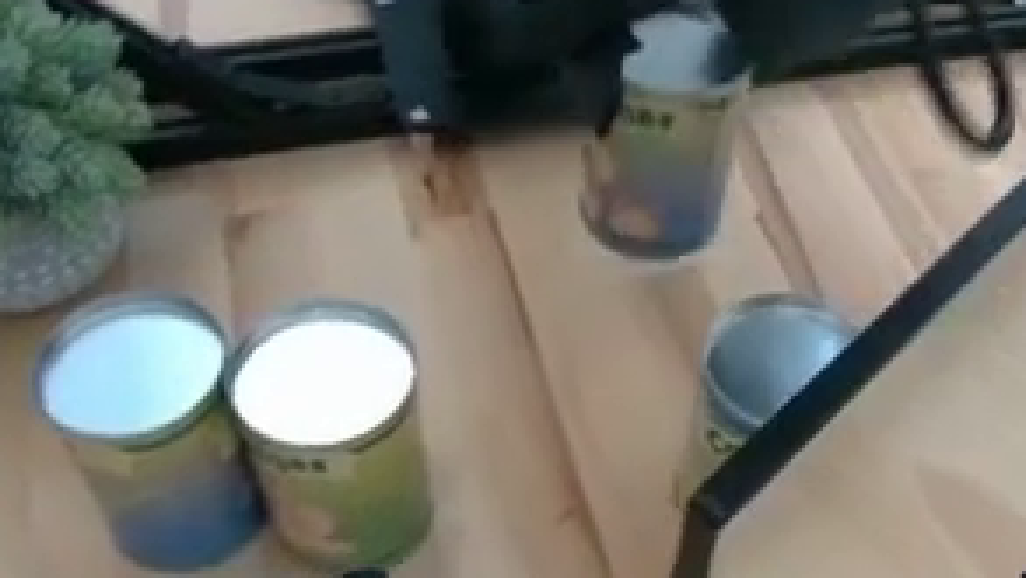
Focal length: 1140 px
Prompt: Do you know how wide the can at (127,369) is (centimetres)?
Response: 5.3

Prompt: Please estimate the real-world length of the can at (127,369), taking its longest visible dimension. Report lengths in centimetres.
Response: 11.1

